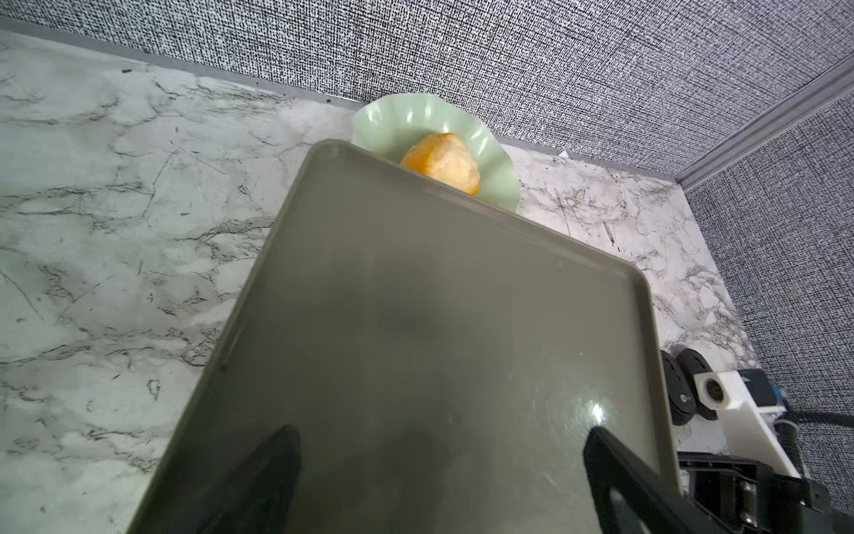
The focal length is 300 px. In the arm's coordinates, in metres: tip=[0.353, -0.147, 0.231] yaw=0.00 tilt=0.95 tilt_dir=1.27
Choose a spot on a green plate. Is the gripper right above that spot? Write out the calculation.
Green plate: at (392, 123)
Going straight down, the gripper lands at: (401, 432)
Offset right in the image ≈ 0.015 m (measured parallel to the ground, though from here the point appears left of the landing spot)
Offset up in the image ≈ 0.320 m
Image right, in the arm's axes = (cos(yaw), sin(yaw)) = (cos(0.00), sin(0.00)) = (1.000, 0.000)
Image up, in the arm's axes = (-sin(yaw), cos(yaw)) = (0.000, 1.000)
Move = offset right * image right + offset up * image up = 0.015 * (1.000, 0.000) + 0.320 * (0.000, 1.000) = (0.015, 0.320) m
Goal = tip + move = (0.353, -0.147) + (0.015, 0.320) = (0.368, 0.173) m
Distance to move = sqrt(0.015^2 + 0.320^2) = 0.320 m
Lined up (within 0.02 m)? 0.320 >= 0.02, so no
